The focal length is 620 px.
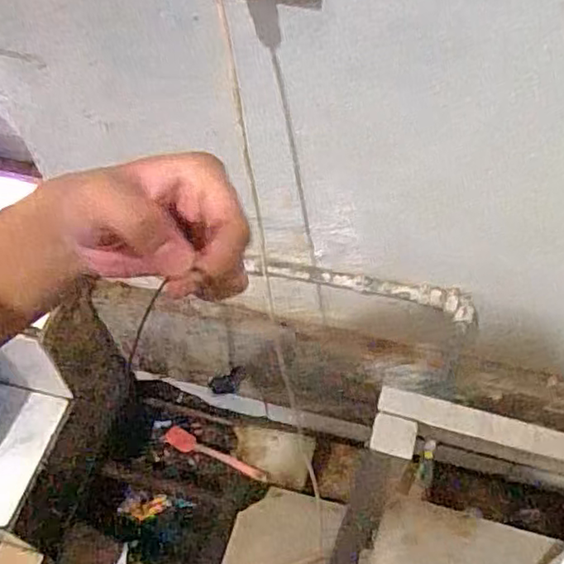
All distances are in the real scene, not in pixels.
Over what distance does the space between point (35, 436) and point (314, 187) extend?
0.800 meters

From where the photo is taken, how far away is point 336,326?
117.8cm

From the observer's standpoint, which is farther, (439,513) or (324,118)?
(324,118)

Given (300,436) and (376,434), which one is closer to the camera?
(376,434)

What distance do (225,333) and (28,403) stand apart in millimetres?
440

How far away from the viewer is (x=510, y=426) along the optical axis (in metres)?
0.584

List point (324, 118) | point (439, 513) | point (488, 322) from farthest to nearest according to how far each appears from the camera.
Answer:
point (488, 322) > point (324, 118) > point (439, 513)

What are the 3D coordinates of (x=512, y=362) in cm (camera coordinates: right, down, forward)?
(42.2, 14.8, 112.0)

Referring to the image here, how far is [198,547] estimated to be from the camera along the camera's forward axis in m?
1.396

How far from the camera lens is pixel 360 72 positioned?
80.9 centimetres

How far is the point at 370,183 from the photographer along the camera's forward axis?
92.9 cm

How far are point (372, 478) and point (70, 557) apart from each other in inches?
27.74

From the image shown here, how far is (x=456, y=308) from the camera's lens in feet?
3.332

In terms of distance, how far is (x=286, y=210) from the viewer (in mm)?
979

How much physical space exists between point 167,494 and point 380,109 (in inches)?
43.98

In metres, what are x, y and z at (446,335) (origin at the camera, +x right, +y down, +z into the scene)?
(0.299, 0.097, 1.113)

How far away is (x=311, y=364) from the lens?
1267 millimetres

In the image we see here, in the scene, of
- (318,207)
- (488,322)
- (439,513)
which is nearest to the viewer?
(439,513)

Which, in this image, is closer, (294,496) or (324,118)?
(324,118)

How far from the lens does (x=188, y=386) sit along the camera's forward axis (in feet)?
5.167

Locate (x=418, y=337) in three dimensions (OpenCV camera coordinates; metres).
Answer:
(0.252, 0.104, 1.137)

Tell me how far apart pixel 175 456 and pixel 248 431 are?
0.688 feet

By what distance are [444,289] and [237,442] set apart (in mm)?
777
